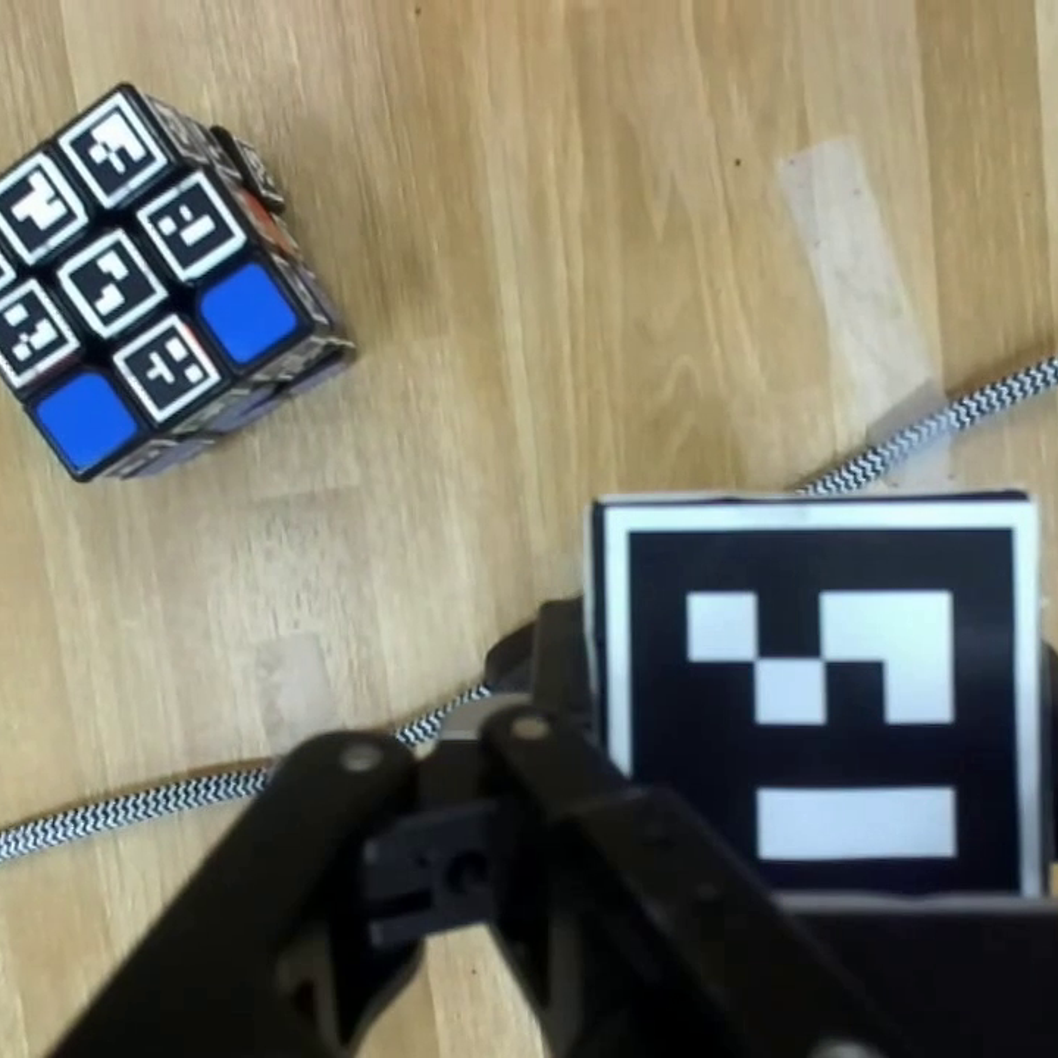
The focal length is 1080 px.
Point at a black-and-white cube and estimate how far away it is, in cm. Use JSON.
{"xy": [814, 622], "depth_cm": 13.5}
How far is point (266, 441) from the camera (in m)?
0.257
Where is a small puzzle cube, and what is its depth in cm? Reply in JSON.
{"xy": [116, 269], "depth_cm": 19.8}
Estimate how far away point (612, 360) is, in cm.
25.3
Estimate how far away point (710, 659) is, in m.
0.136
